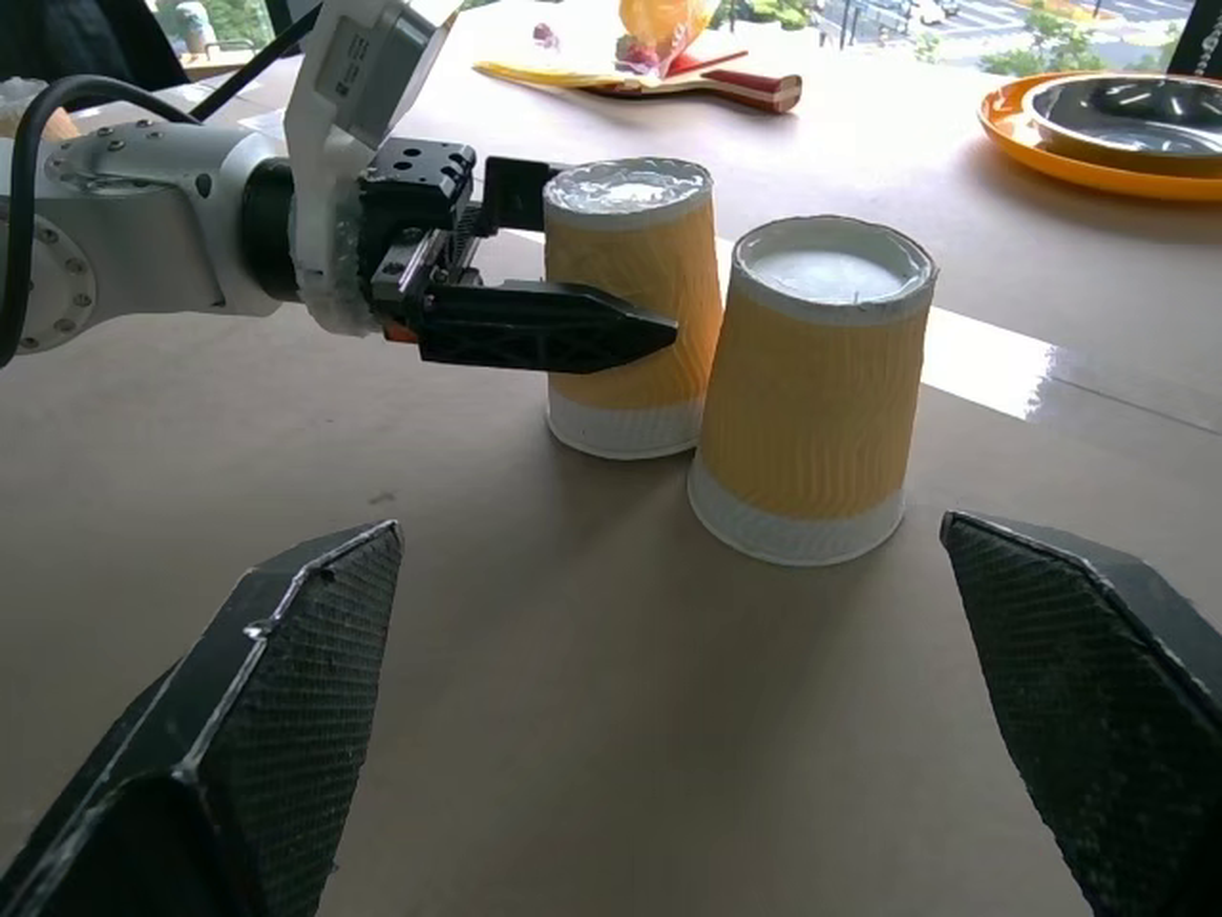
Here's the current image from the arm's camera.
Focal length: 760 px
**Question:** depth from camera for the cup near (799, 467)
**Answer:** 8.7 inches, roughly.

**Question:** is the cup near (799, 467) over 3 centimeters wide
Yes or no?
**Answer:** Yes

